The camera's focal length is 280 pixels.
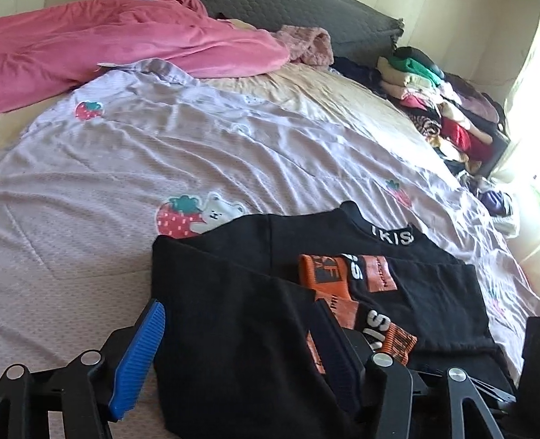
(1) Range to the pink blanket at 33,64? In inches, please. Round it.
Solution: 14
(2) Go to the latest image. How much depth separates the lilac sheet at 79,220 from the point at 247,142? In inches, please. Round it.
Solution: 7
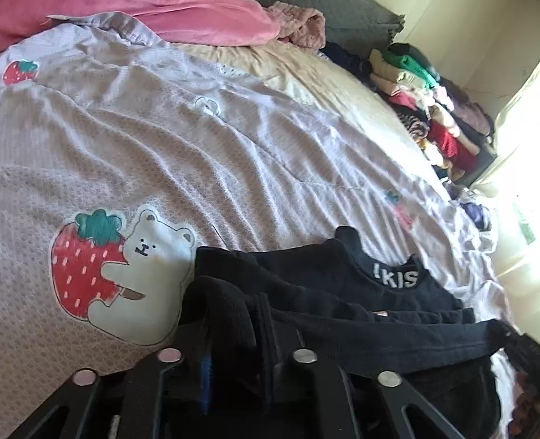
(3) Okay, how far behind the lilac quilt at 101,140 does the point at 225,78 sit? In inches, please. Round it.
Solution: 9
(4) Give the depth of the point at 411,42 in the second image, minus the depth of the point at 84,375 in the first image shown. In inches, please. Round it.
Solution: 65
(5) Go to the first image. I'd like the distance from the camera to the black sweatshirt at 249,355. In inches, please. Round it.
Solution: 7
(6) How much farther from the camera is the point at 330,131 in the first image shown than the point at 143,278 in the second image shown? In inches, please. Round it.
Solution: 17
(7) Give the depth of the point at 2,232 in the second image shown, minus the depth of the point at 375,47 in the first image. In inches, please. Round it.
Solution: -60
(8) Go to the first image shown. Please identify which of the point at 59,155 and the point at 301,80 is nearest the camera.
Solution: point at 59,155
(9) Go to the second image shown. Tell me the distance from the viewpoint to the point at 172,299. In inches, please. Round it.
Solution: 6
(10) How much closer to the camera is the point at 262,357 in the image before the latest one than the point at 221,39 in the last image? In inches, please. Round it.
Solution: 18
